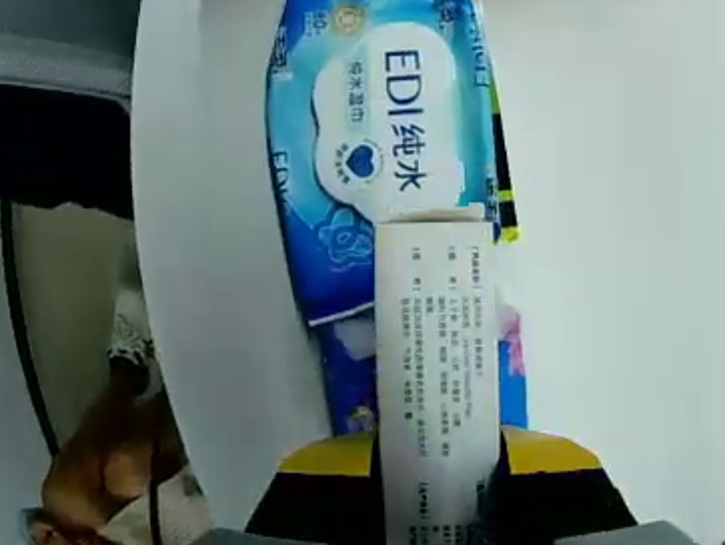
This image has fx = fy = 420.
<question>Between the white printed label strip located at (x=437, y=393) and the spot at pixel (x=665, y=235), how far is it, in inches?</question>
<answer>About 8.9 inches.</answer>
<question>The spot at pixel (x=589, y=395) to the spot at pixel (x=673, y=377), how far, in inches?</question>
<answer>About 2.7 inches.</answer>
<question>Would you say the spot at pixel (x=279, y=155) is behind the white printed label strip located at (x=437, y=393), depth-wise, from the camera's view? (yes/no)</question>
<answer>Yes.</answer>
<question>Order the spot at pixel (x=589, y=395) and the spot at pixel (x=475, y=517) by distance to the camera: which is closest?</question>
<answer>The spot at pixel (x=475, y=517).</answer>
<question>What's the as-the-crow-flies distance from the spot at pixel (x=283, y=305) to the spot at pixel (x=279, y=155), in inches?</question>
<answer>About 3.5 inches.</answer>
<question>At what distance from the camera does the spot at pixel (x=673, y=377) appear, in inches?</question>
<answer>About 9.0 inches.</answer>
<question>Find the distance between the spot at pixel (x=475, y=517) and the spot at pixel (x=705, y=157). [inches]</question>
<answer>About 11.1 inches.</answer>
